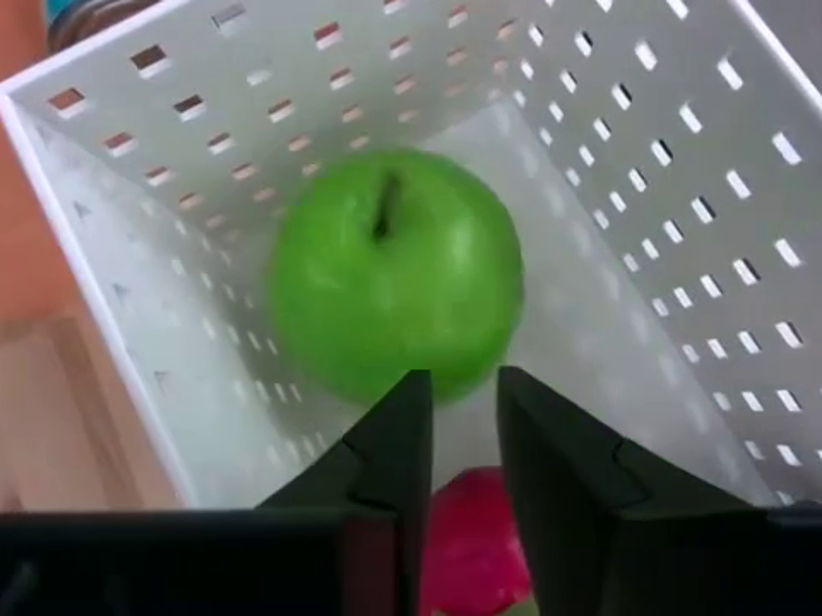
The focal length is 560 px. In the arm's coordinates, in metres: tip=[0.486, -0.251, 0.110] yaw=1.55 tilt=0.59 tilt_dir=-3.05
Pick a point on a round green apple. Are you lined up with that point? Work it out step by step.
Round green apple: at (396, 272)
Going straight down, the gripper lands at: (471, 414)
Offset right in the picture ≈ -0.019 m
Offset up in the picture ≈ 0.033 m
Picture right, in the arm's axes = (cos(yaw), sin(yaw)) = (cos(1.55), sin(1.55)) = (0.021, 1.000)
Picture up, in the arm's axes = (-sin(yaw), cos(yaw)) = (-1.000, 0.021)
Move = offset right × picture right + offset up × picture up = -0.019 × (0.021, 1.000) + 0.033 × (-1.000, 0.021) = (-0.033, -0.018) m
Target = tip + move = (0.486, -0.251) + (-0.033, -0.018) = (0.453, -0.269) m
Distance to move = √((-0.033)² + (-0.018)²) = 0.038 m
Lined up (within 0.02 m)? 0.038 ≥ 0.02, so no
